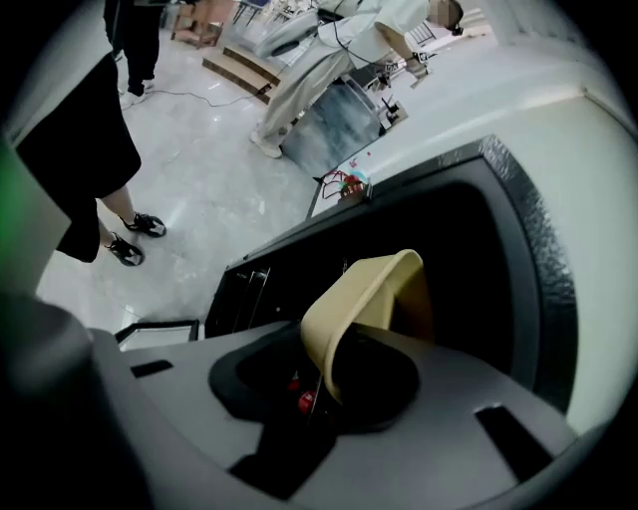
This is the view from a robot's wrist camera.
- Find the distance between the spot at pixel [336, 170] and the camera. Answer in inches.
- Approximately 49.6 in
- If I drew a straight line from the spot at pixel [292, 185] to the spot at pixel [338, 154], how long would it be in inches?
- Approximately 19.0 in
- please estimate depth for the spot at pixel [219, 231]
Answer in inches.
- Approximately 33.2 in
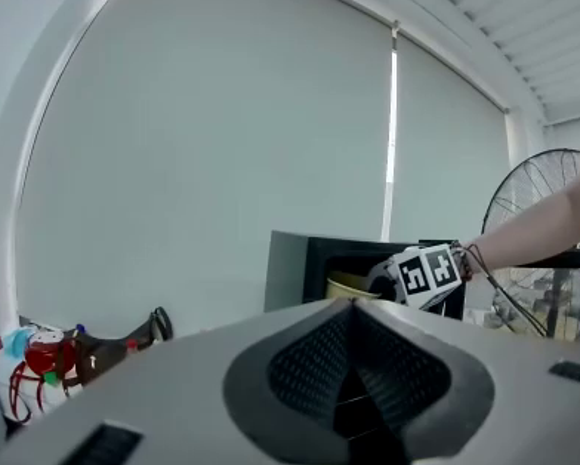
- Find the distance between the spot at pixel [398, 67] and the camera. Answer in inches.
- Approximately 43.8 in
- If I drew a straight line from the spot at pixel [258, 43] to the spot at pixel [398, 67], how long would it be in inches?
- Approximately 37.1 in
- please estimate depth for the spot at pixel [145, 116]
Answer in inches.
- Approximately 31.8 in
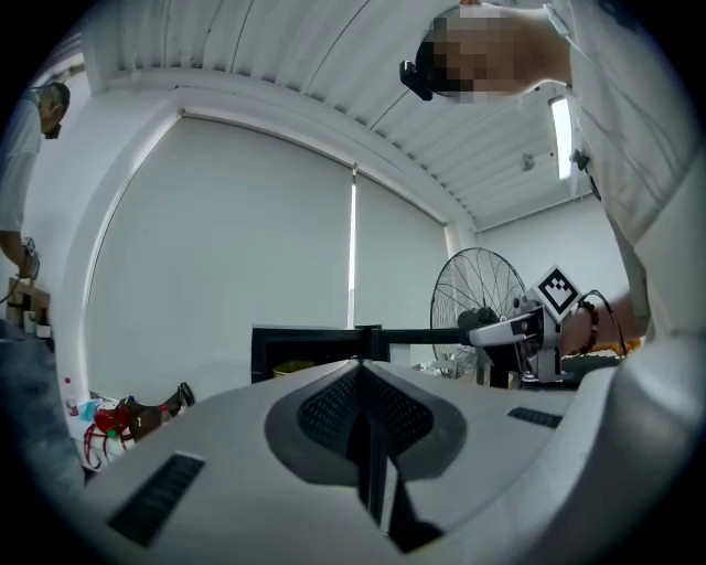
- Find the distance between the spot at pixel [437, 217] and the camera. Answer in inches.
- Approximately 90.3 in
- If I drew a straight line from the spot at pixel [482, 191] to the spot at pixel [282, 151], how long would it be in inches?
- Approximately 108.0 in
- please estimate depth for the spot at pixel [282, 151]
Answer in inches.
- Approximately 44.9 in
